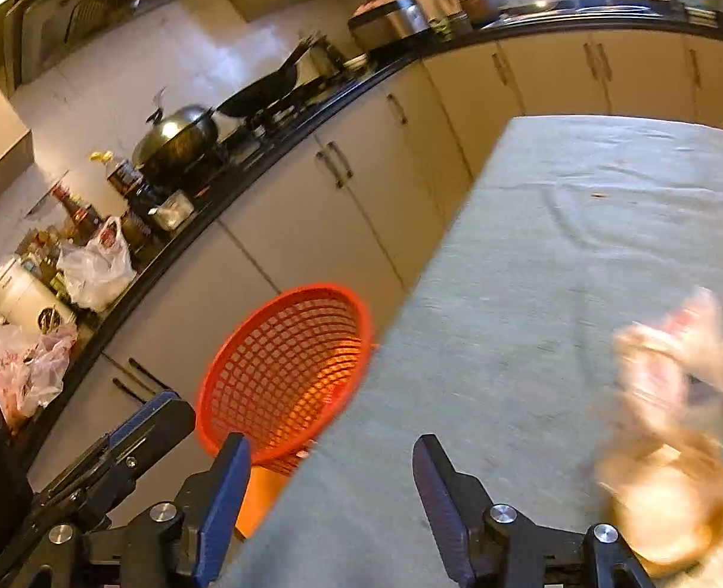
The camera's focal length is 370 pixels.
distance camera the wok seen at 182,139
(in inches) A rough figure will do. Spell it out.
Thirty-four inches.
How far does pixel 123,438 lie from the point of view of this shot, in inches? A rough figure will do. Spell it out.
Five inches.
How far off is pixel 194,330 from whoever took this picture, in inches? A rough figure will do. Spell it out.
Thirty inches.
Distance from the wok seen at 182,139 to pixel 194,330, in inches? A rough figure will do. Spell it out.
Twenty-two inches.
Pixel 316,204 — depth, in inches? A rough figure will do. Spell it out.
Thirty-nine inches.
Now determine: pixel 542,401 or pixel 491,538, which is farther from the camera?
Pixel 542,401.
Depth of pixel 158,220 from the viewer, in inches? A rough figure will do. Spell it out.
Thirty inches.
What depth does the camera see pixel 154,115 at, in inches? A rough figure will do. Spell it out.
Thirty-five inches.
